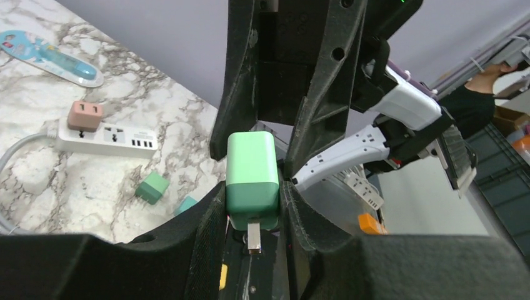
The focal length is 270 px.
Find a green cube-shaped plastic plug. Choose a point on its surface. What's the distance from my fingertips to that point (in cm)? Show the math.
Where the fingertips would meet: pixel (254, 187), depth ≈ 14.9 cm
Green cube-shaped plastic plug: pixel (251, 164), depth ≈ 13.6 cm
Ahead = object depth - fingertip depth = 13.6 - 14.9 = -1.3 cm
Right of the fingertips ≈ -0.1 cm
Down from the fingertips ≈ -1.3 cm
Total distance = √(ahead² + right² + down²) = √((-1.3)² + (-0.1)² + (-1.3)²) = 1.8 cm
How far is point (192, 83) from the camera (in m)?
0.770
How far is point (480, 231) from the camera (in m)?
1.933
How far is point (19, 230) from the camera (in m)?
0.323
